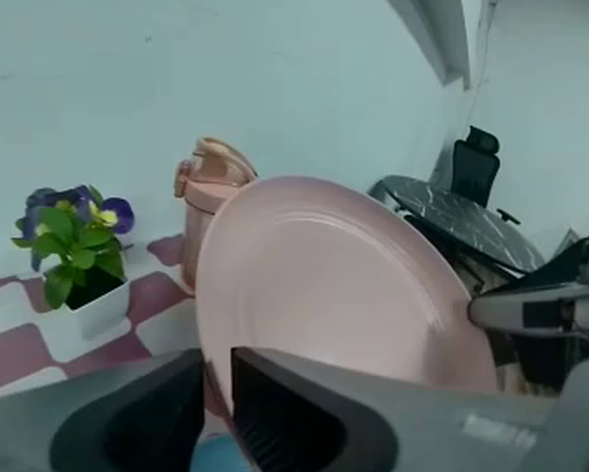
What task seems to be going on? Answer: A pink plate is being held and moved over a table with a checkered cloth.
Estimate the distance that separates the surface at (434,256) and the pink plate near (341,284). Answer: 11.1 centimetres
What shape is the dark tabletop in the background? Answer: Round
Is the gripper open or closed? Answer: It is nearly closed, with only a narrow gap between its fingers.
